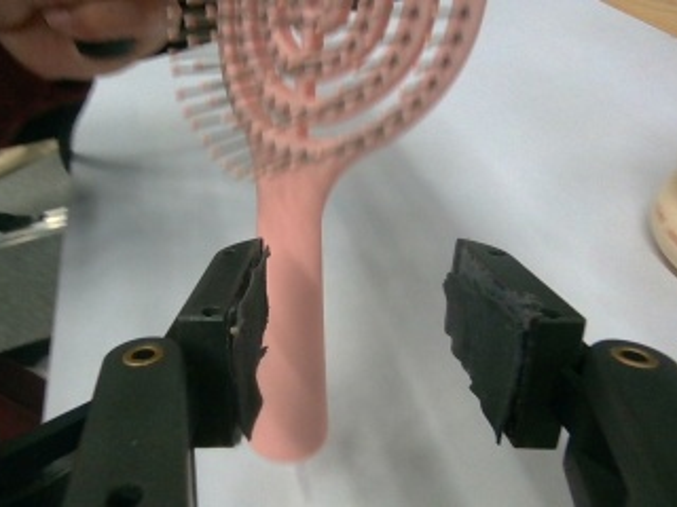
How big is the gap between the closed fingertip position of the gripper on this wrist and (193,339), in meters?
0.050

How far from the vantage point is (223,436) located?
7.5 centimetres

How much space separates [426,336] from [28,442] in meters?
0.188

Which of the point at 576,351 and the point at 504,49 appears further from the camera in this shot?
the point at 504,49

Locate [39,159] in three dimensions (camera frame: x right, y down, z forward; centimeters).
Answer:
(-128.1, -40.3, 188.6)

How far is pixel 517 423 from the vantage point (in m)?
0.078

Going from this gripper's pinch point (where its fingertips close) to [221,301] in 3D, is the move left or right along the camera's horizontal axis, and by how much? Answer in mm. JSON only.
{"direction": "left", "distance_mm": 22}

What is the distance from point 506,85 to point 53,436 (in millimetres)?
385

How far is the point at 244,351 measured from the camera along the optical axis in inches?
3.10

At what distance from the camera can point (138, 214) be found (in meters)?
0.307

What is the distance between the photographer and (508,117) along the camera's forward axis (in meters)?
0.339

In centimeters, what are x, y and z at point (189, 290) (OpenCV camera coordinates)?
(-8.5, 2.1, 25.9)

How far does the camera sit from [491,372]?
84 millimetres

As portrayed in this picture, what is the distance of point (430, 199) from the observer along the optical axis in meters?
0.290

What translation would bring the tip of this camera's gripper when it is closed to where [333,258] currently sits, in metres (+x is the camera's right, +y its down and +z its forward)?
(-0.006, -0.003, 0.152)

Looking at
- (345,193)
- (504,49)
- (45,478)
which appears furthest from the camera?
(504,49)

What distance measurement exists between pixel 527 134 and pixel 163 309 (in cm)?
26.5

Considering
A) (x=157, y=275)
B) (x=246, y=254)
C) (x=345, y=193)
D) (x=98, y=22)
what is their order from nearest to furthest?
1. (x=246, y=254)
2. (x=98, y=22)
3. (x=157, y=275)
4. (x=345, y=193)

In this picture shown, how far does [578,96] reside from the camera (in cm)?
35.0

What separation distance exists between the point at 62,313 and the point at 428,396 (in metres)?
0.209

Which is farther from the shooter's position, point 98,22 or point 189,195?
point 189,195

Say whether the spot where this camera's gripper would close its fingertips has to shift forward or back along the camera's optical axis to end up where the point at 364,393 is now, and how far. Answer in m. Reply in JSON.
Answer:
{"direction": "forward", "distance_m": 0.097}

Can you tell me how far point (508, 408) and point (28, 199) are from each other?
204.1cm

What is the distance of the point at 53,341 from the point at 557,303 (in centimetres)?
26.0

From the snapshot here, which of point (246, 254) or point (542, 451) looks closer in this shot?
point (246, 254)

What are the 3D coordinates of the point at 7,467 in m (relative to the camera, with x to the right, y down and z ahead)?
(-0.042, 0.027, 0.056)

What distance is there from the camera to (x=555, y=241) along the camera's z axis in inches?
10.18
